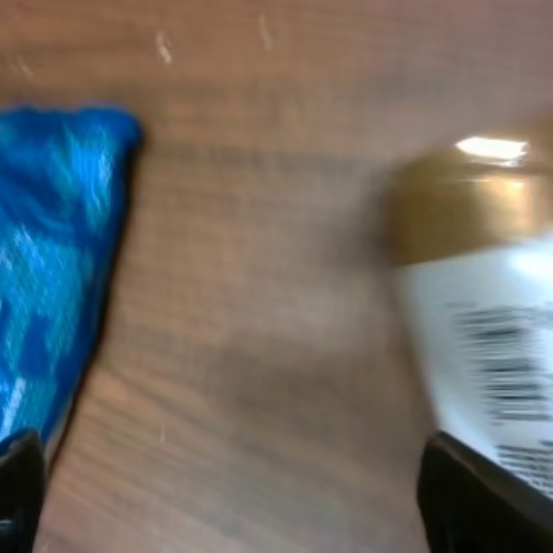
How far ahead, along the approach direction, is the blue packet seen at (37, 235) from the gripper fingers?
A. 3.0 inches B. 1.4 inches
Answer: A
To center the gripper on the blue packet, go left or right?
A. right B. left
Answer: B
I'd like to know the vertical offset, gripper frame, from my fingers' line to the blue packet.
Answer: 0.7 inches up
